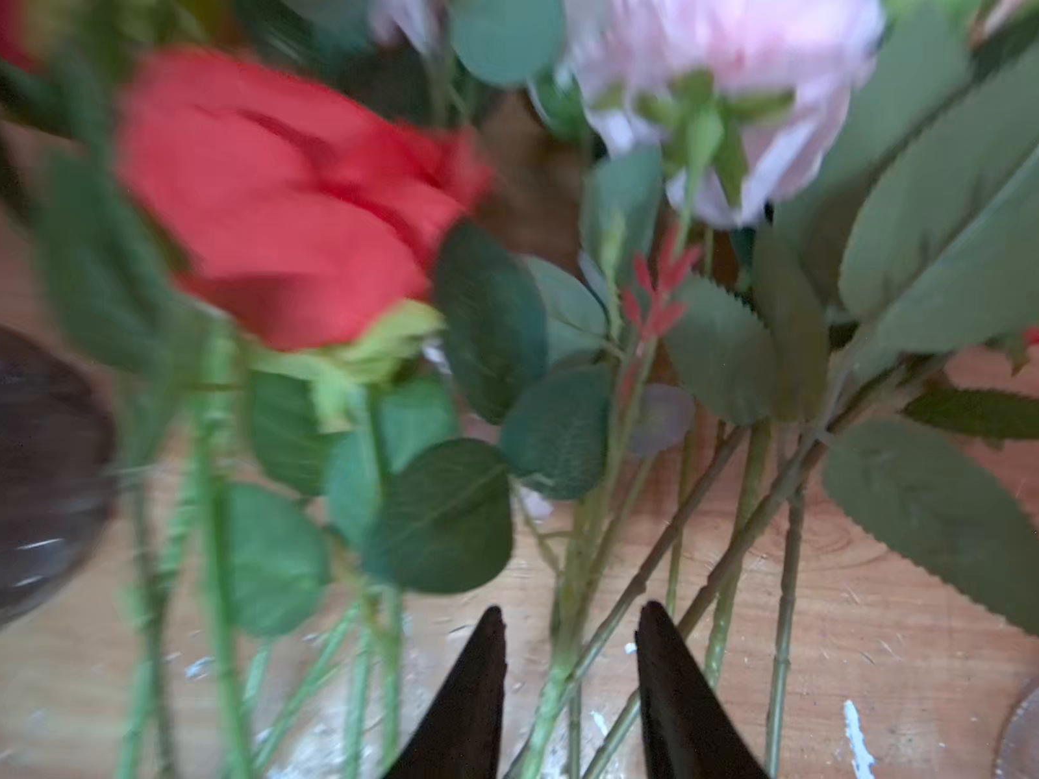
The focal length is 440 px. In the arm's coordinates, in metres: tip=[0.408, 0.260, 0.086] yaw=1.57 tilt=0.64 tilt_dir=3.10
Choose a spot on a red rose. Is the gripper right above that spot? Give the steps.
Red rose: pixel (310, 201)
Where the gripper would land: (566, 554)
Offset right in the picture: about -0.052 m
Offset up in the picture: about 0.080 m
Picture right, in the arm's axes = (cos(yaw), sin(yaw)) = (cos(1.57), sin(1.57)) = (0.001, 1.000)
Picture up, in the arm's axes = (-sin(yaw), cos(yaw)) = (-1.000, 0.001)
Move = offset right * picture right + offset up * picture up = -0.052 * (0.001, 1.000) + 0.080 * (-1.000, 0.001) = (-0.080, -0.052) m
Goal = tip + move = (0.408, 0.260) + (-0.080, -0.052) = (0.328, 0.208) m
Length of the move = sqrt((-0.080)^2 + (-0.052)^2) = 0.095 m
Lined up (within 0.02 m)? 0.095 >= 0.02, so no
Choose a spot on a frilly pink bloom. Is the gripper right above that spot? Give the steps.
Frilly pink bloom: pixel (769, 44)
Where the gripper would land: (566, 554)
Offset right in the picture: about 0.045 m
Offset up in the picture: about 0.120 m
Picture right, in the arm's axes = (cos(yaw), sin(yaw)) = (cos(1.57), sin(1.57)) = (0.001, 1.000)
Picture up, in the arm's axes = (-sin(yaw), cos(yaw)) = (-1.000, 0.001)
Move = offset right * picture right + offset up * picture up = 0.045 * (0.001, 1.000) + 0.120 * (-1.000, 0.001) = (-0.120, 0.045) m
Goal = tip + move = (0.408, 0.260) + (-0.120, 0.045) = (0.288, 0.305) m
Length of the move = sqrt((-0.120)^2 + 0.045^2) = 0.128 m
Lined up (within 0.02 m)? 0.128 >= 0.02, so no
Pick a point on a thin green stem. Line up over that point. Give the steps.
Thin green stem: pixel (782, 663)
Where the gripper would land: (566, 554)
Offset right in the picture: about 0.080 m
Offset up in the picture: about -0.038 m
Picture right, in the arm's axes = (cos(yaw), sin(yaw)) = (cos(1.57), sin(1.57)) = (0.001, 1.000)
Picture up, in the arm's axes = (-sin(yaw), cos(yaw)) = (-1.000, 0.001)
Move = offset right * picture right + offset up * picture up = 0.080 * (0.001, 1.000) + (-0.038) * (-1.000, 0.001) = (0.038, 0.080) m
Goal = tip + move = (0.408, 0.260) + (0.038, 0.080) = (0.446, 0.340) m
Length of the move = sqrt(0.038^2 + 0.080^2) = 0.089 m
Lined up before the move (within 0.02 m)? 0.089 >= 0.02, so no
